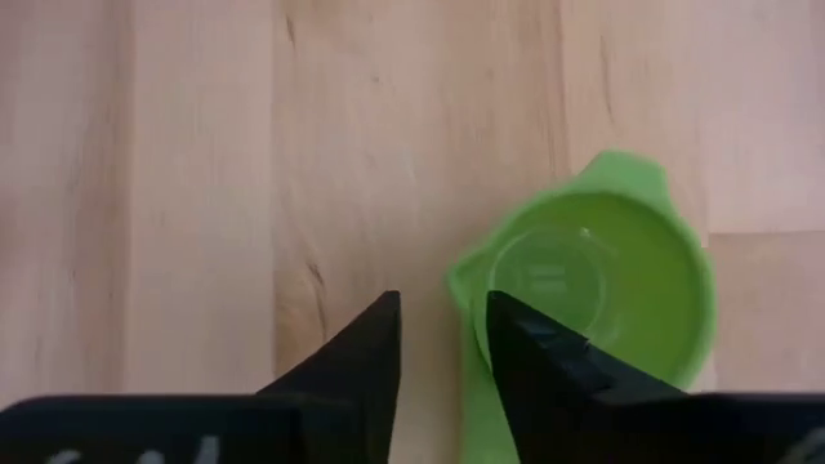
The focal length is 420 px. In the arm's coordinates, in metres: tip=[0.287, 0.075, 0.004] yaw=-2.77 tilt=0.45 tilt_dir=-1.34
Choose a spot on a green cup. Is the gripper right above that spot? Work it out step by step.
Green cup: pixel (593, 290)
Spot straight below the gripper: (441, 303)
Offset right in the image ≈ 0.045 m
Offset up in the image ≈ 0.004 m
Image right, in the arm's axes = (cos(yaw), sin(yaw)) = (cos(-2.77), sin(-2.77)) = (-0.932, -0.363)
Image up, in the arm's axes = (-sin(yaw), cos(yaw)) = (0.363, -0.932)
Move = offset right · image right + offset up · image up = 0.045 · (-0.932, -0.363) + 0.004 · (0.363, -0.932) = (-0.040, -0.020) m
New position = tip + move = (0.287, 0.075) + (-0.040, -0.020) = (0.247, 0.055) m
Distance to move = √((-0.040)² + (-0.020)²) = 0.045 m
Lined up (within 0.02 m)? 0.045 ≥ 0.02, so no
